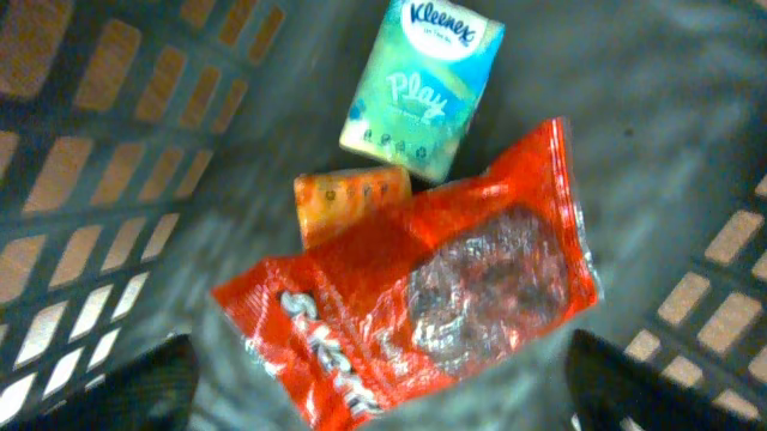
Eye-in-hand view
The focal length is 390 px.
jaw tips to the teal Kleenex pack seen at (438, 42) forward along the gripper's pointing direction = 11.1 cm.
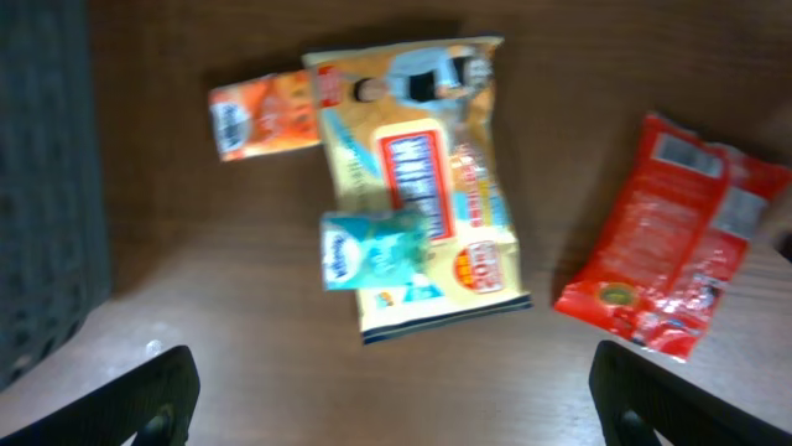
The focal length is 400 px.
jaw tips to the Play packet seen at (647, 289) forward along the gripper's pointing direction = 18.5 cm.
